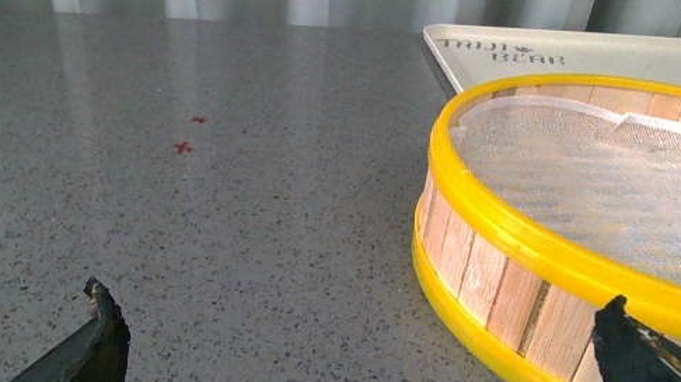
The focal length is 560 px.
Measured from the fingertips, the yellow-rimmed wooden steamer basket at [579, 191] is 247 mm away.
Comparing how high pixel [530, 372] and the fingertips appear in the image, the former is lower.
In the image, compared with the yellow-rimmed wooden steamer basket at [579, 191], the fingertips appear lower.
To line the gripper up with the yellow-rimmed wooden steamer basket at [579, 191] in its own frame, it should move 139 mm right and 76 mm down.
